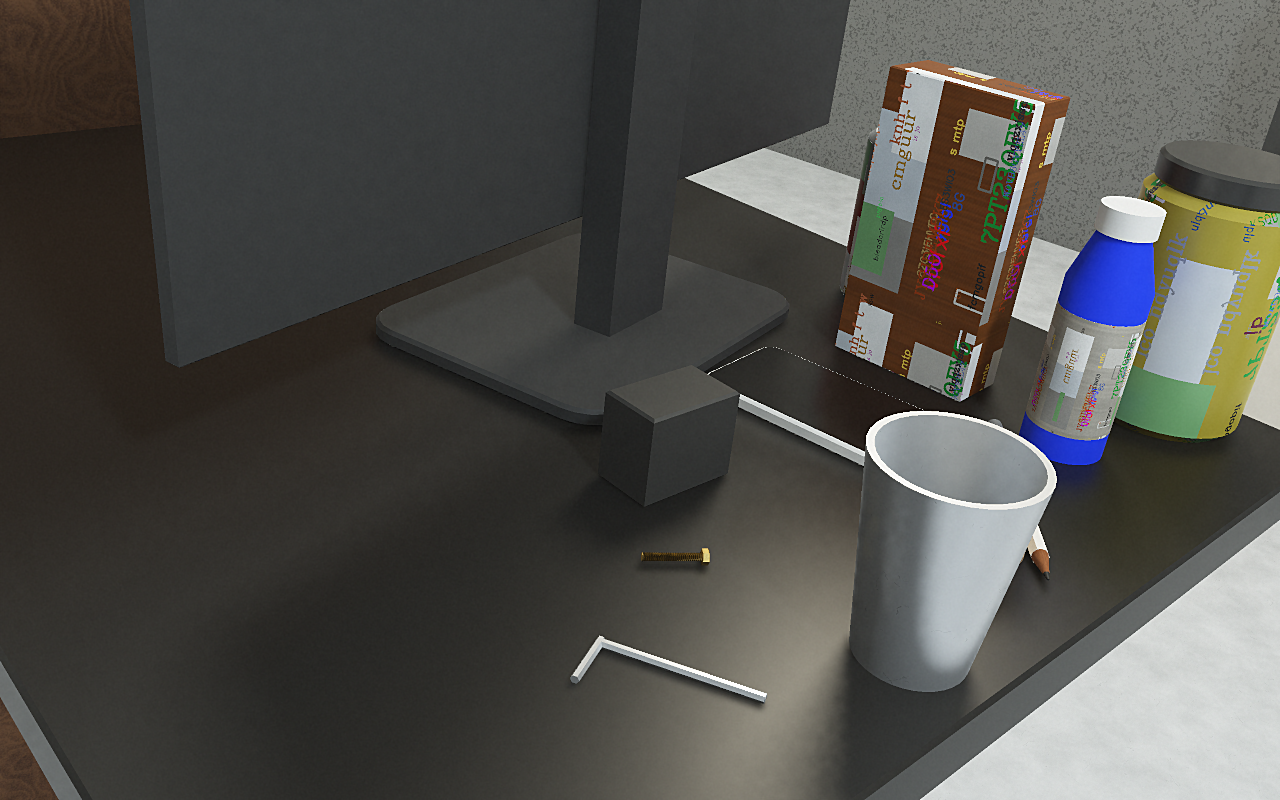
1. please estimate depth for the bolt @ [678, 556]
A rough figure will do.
50 cm.
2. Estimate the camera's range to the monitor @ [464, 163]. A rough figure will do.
55 cm.
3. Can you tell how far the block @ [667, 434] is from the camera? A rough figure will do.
52 cm.
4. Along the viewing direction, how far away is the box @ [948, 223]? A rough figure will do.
63 cm.
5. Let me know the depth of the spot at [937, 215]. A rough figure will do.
64 cm.
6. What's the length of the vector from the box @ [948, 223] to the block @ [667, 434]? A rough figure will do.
22 cm.
